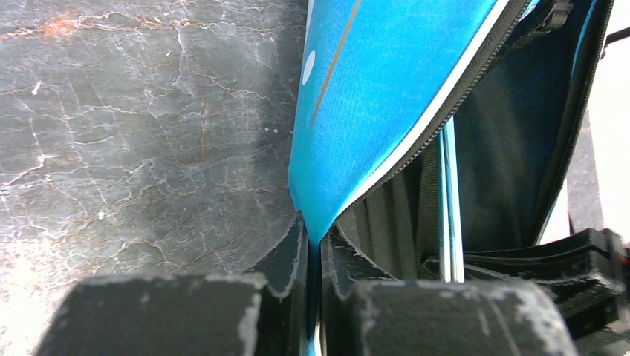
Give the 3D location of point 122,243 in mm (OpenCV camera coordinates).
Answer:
(-109, 36, 176)

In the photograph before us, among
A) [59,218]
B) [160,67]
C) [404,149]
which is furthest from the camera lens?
[160,67]

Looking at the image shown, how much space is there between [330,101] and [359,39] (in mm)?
25

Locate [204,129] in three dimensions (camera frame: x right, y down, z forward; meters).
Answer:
(-0.075, -0.032, 0.209)

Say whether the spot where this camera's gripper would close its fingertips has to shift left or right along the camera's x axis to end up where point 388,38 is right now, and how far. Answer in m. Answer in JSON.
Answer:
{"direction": "right", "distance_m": 0.026}

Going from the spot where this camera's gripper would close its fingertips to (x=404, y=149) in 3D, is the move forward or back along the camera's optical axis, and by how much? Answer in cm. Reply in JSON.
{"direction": "back", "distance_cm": 4.2}

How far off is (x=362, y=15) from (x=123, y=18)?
15.4cm

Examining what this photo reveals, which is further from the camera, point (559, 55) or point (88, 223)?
point (559, 55)

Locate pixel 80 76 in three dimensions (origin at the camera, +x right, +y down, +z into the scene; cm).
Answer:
(-13.1, -5.7, 17.4)

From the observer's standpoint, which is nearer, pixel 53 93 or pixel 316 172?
pixel 316 172

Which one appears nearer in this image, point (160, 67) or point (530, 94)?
point (160, 67)

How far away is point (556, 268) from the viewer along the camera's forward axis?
209mm

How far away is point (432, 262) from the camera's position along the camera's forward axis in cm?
26.3

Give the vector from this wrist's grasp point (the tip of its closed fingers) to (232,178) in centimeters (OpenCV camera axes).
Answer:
(-5.7, -1.9, 6.6)

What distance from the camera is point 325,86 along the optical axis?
0.124m

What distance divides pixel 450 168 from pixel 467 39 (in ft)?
0.395

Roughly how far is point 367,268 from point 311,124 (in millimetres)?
63

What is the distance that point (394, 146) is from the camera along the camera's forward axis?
108mm

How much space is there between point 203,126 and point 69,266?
10.5 cm

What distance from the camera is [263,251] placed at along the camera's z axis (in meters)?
0.221

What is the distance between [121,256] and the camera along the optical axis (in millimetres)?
175

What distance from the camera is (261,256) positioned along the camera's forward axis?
22.0 centimetres

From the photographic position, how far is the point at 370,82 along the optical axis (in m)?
0.114

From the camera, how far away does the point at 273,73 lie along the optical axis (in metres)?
0.243

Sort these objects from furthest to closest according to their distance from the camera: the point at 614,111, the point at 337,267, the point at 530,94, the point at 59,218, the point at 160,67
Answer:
1. the point at 614,111
2. the point at 530,94
3. the point at 160,67
4. the point at 59,218
5. the point at 337,267

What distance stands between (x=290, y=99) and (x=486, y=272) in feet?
0.651

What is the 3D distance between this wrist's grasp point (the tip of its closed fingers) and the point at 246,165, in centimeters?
9.2
